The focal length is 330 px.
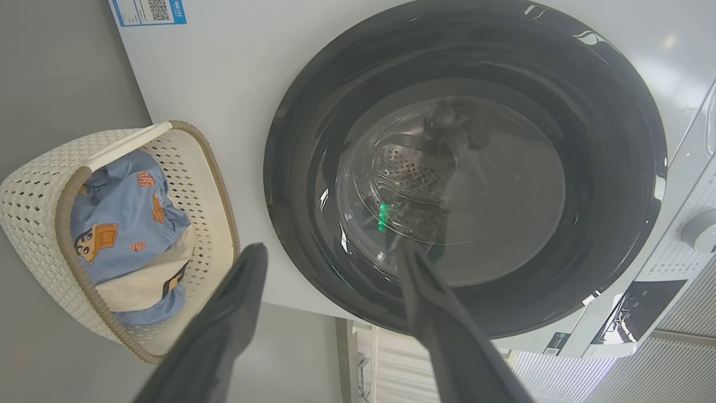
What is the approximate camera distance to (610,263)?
0.41 metres

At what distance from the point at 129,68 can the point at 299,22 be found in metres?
0.28

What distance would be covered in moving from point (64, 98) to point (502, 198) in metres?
0.58

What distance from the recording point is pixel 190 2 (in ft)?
1.24

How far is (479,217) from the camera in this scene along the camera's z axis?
19.38 inches

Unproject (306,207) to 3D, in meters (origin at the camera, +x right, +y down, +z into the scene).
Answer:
(-0.073, 0.010, 0.464)

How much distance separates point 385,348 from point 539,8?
78.53 inches

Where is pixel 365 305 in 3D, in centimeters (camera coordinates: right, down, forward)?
(1.3, 17.5, 53.8)

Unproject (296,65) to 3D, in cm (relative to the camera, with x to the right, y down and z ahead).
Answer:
(-7.3, -16.2, 39.2)

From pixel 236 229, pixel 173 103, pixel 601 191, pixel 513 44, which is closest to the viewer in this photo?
pixel 513 44

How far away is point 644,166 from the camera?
1.156 feet

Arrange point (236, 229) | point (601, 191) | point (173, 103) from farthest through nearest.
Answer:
point (236, 229), point (173, 103), point (601, 191)

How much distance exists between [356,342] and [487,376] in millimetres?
2101

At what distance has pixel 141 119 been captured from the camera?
1.599ft

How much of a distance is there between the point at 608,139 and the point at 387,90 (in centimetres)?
23.8

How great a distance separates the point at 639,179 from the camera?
0.36 meters

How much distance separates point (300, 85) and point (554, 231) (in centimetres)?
36.8

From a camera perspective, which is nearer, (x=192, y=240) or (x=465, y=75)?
(x=465, y=75)

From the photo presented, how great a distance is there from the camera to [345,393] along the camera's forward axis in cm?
222.6

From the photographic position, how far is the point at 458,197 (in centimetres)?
49.4

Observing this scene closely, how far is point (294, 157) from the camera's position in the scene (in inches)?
16.68

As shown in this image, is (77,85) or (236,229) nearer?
(77,85)

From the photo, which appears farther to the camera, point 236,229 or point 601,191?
point 236,229
